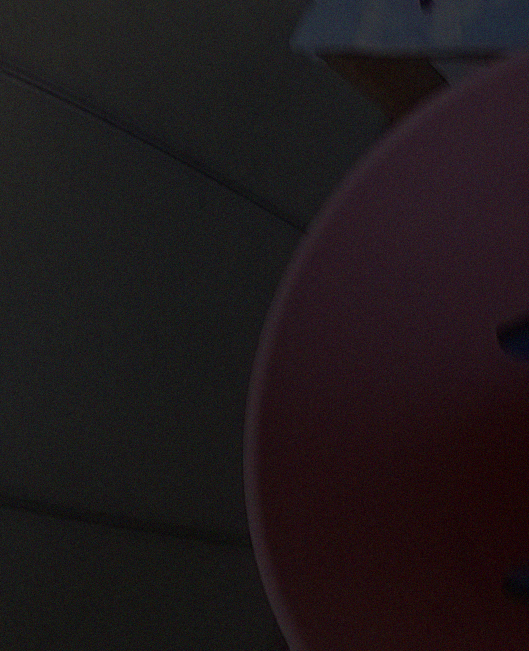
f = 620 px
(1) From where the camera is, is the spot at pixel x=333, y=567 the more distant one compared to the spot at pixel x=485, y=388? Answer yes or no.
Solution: no
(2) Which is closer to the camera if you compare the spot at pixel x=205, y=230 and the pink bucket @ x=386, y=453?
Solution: pink bucket @ x=386, y=453
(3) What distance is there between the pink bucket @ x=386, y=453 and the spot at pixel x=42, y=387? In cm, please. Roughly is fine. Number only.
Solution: 41
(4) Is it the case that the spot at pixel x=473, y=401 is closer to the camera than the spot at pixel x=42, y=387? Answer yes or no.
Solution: yes
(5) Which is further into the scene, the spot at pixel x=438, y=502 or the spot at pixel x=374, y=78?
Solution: spot at pixel x=374, y=78
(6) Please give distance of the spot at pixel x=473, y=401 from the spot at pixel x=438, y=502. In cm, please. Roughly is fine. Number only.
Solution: 5
